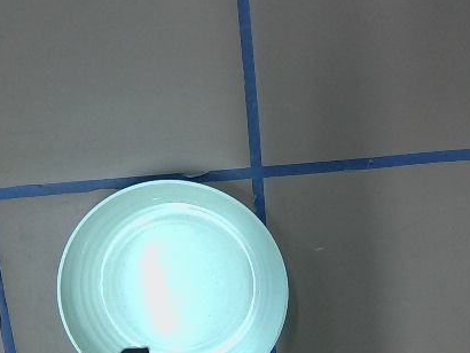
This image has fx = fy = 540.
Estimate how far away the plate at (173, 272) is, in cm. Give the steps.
Real size ≈ 20.0 cm
Edges: (66, 244), (279, 332)
Apparent size = sqrt((279 - 66)^2 + (332 - 244)^2) = 230 px
Distance = focal length * real size / apparent size = 540 * 20.0 / 230 = 47.0 cm
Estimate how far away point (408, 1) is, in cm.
44.7
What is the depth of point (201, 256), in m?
0.48
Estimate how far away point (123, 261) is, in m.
0.47
